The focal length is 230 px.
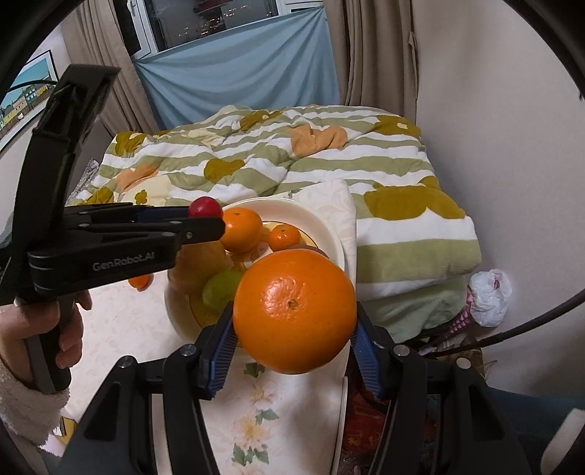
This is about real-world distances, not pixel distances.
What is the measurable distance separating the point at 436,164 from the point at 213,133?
3.488 ft

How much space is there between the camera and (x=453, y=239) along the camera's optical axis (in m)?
0.345

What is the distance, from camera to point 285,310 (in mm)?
82

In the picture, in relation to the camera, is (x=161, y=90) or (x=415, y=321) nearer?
(x=415, y=321)

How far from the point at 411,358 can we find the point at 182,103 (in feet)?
5.865

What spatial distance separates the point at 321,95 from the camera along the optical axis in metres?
1.180

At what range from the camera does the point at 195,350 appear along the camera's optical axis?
73mm

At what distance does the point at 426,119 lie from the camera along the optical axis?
82.1 centimetres

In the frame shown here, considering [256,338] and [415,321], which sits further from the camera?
[415,321]

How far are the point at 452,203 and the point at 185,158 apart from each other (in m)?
0.962

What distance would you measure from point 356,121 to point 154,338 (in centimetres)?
95.9

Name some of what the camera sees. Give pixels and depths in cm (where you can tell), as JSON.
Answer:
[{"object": "small mandarin", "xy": [141, 281], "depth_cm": 26.1}, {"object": "striped quilt", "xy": [293, 154], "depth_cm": 71.5}, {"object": "white bag", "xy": [488, 298]}]

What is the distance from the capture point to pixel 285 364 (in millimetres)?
82

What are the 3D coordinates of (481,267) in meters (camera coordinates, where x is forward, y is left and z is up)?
(0.529, -0.605, -0.057)

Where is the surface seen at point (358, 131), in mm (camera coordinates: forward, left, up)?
(756, -253, 456)

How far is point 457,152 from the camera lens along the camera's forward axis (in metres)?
0.621

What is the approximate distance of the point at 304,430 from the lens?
5.88 inches

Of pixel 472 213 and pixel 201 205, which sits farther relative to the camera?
pixel 472 213
